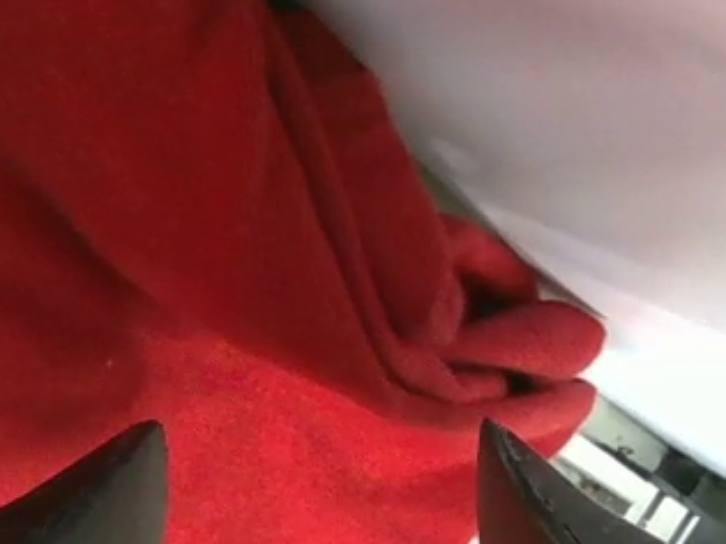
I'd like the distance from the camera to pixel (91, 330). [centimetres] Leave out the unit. 17.0
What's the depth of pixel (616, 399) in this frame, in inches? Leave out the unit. 14.0
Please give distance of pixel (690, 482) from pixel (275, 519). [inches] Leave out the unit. 10.4
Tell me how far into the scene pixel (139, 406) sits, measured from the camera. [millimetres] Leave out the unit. 178
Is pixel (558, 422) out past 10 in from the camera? no
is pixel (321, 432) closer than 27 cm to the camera yes
